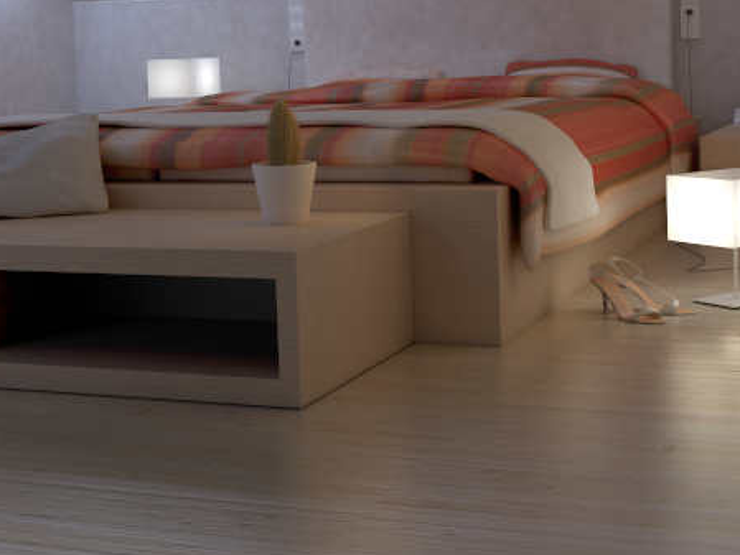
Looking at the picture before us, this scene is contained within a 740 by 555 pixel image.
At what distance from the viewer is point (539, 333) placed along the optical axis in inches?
137

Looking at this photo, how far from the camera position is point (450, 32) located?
6.30 m

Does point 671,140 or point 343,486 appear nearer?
point 343,486

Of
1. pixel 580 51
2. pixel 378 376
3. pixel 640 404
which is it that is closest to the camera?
pixel 640 404

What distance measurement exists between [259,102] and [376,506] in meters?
3.50

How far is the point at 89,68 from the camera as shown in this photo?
711 centimetres

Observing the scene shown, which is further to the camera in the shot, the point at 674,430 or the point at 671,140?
the point at 671,140

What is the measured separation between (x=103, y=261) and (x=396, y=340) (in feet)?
2.36

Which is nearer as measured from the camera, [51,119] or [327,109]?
[51,119]

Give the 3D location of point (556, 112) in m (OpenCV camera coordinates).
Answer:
(0.53, -0.47, 4.17)

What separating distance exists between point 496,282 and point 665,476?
1045 millimetres

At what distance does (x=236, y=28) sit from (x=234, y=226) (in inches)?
148

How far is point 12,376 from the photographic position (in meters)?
3.07

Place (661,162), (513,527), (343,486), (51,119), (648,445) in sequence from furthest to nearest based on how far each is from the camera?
1. (661,162)
2. (51,119)
3. (648,445)
4. (343,486)
5. (513,527)

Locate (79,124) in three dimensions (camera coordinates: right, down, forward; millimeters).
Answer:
(-744, -393, 3724)

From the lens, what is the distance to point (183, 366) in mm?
2981

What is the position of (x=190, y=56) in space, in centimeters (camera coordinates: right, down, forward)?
(-86, -105, 690)

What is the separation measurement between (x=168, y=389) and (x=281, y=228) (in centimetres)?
45

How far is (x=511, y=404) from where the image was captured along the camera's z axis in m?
2.82

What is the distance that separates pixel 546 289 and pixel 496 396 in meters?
0.86

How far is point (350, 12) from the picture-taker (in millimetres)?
6458

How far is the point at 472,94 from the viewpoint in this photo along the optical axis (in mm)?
5247

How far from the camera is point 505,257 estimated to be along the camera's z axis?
3.36 m
